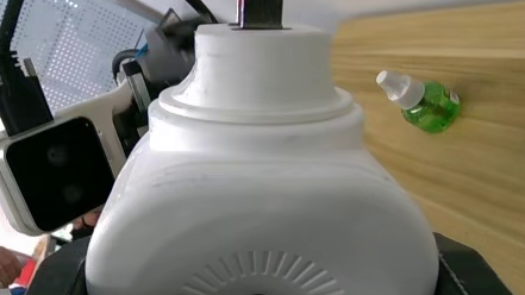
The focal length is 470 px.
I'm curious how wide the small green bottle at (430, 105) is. 3.6 cm.
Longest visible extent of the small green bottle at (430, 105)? 8.1 cm.
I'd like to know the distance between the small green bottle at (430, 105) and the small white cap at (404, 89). 2.9 cm.
